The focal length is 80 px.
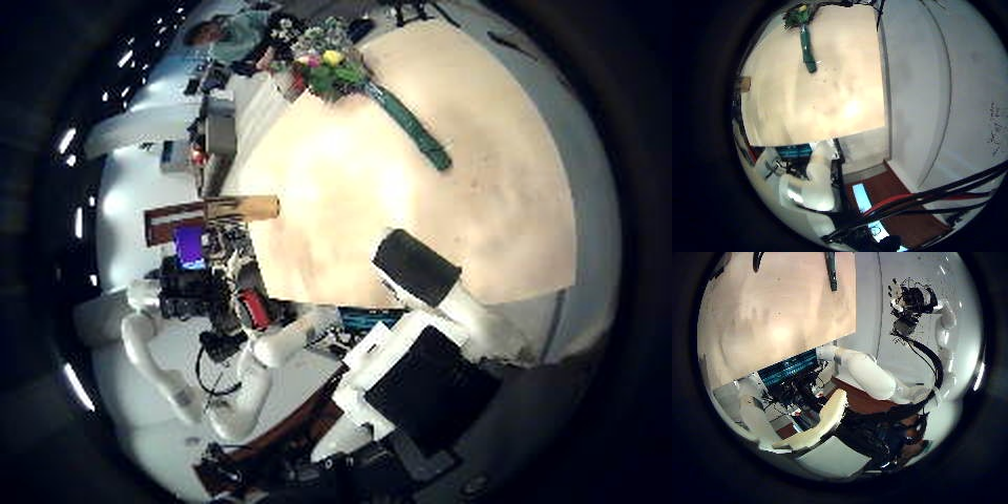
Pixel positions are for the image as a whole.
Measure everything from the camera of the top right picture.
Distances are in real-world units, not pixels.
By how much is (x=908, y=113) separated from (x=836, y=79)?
81.3 cm

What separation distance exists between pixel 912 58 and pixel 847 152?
5.181ft

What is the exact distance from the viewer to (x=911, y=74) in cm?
71.5

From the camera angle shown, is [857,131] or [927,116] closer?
[857,131]

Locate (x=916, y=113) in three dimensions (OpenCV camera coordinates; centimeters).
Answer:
(44.2, 1.9, 74.6)

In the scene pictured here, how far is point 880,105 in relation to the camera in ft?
1.30

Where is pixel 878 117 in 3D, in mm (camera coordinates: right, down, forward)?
(22, 32, 407)

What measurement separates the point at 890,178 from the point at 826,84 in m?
1.64

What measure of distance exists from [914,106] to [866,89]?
617mm

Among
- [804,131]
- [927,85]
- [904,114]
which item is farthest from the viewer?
[904,114]

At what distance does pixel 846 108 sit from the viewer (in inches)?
13.26

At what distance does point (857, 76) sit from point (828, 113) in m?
0.20

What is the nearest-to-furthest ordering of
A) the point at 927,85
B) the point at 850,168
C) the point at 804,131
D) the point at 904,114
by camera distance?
the point at 804,131
the point at 927,85
the point at 904,114
the point at 850,168

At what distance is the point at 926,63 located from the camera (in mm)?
530

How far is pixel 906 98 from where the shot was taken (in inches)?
33.24

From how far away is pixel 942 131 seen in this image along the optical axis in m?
0.50

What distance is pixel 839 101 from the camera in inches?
12.53

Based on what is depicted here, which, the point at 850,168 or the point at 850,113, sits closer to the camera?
the point at 850,113

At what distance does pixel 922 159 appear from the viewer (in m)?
0.73

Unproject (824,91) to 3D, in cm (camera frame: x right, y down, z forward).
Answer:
(-20.3, -8.3, 28.5)

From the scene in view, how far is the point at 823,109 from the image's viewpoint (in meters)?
0.30

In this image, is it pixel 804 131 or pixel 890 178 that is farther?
pixel 890 178

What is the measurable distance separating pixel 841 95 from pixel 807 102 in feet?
0.49
